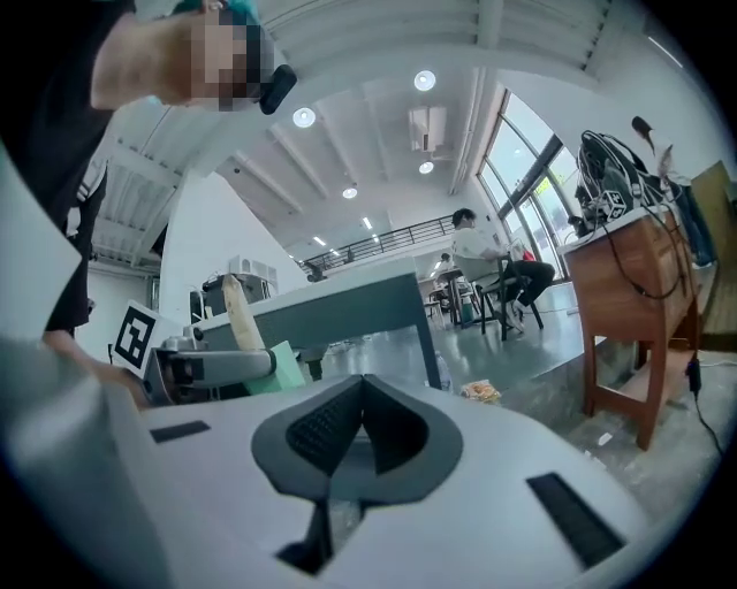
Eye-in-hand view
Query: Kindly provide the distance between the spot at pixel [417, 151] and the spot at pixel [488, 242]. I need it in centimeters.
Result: 605.2 cm
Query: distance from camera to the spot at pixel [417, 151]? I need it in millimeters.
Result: 5035 mm
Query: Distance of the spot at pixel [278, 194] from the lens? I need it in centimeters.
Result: 597.9 cm
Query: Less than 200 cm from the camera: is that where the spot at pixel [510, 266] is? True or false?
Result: True
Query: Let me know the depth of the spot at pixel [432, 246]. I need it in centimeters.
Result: 620.4 cm
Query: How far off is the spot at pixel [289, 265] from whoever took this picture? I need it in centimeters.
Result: 440.8 cm
